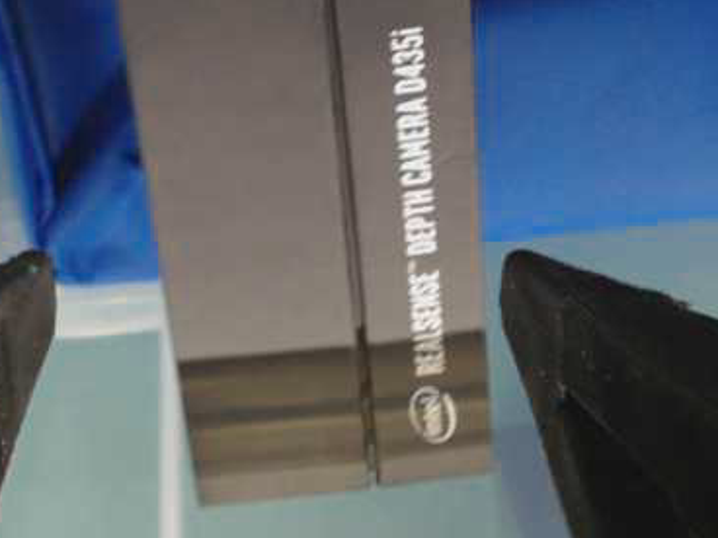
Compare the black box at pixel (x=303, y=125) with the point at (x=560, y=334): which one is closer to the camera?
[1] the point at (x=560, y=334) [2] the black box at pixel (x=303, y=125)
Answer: [1]
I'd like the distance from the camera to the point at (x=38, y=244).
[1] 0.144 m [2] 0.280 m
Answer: [2]
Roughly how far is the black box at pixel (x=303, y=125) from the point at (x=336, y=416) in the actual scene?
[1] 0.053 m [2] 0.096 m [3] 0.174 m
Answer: [1]
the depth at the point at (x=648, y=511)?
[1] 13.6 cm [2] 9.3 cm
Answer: [1]
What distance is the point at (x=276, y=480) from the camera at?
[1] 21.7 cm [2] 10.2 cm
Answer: [1]
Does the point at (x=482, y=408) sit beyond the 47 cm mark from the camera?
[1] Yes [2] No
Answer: [2]
